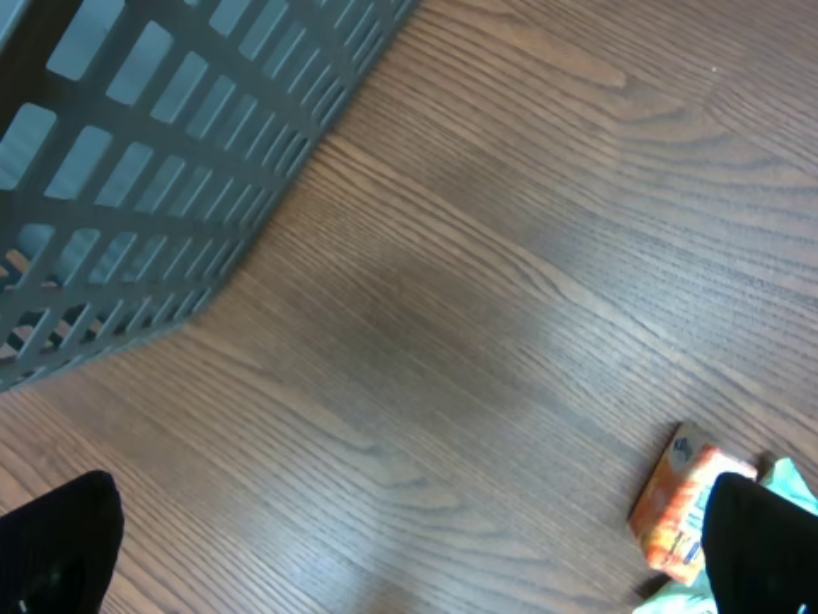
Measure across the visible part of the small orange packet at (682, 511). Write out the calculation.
True size ≈ 7.4 cm
Opposite edges: (650, 567), (718, 449)
Size in the image = sqrt((718 - 650)^2 + (567 - 449)^2) = 136 px
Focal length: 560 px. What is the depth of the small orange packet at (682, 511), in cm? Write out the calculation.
Depth = focal length * true size / size in the image = 560 * 7.4 / 136 = 30.5 cm
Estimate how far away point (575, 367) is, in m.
0.351
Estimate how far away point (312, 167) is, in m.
0.375
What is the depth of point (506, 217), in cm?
35.4
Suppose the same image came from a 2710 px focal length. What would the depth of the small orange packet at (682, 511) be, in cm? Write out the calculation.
Depth = focal length * true size / size in the image = 2710 * 7.4 / 136 = 147.5 cm
